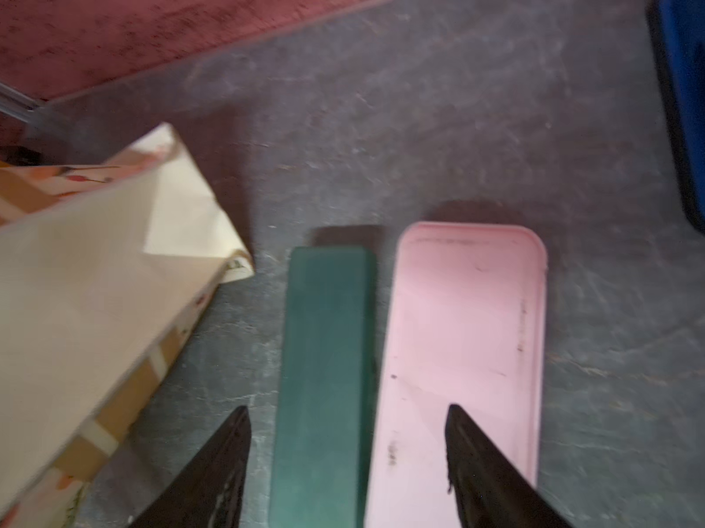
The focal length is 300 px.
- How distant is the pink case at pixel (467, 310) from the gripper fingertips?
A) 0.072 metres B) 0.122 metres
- B) 0.122 metres
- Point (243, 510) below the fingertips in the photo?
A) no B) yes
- B) yes
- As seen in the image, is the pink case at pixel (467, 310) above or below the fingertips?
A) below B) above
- B) above
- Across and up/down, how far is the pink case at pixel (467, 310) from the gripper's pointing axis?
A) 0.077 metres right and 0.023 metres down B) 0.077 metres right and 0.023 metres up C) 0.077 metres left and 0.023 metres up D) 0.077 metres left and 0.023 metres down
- A) 0.077 metres right and 0.023 metres down
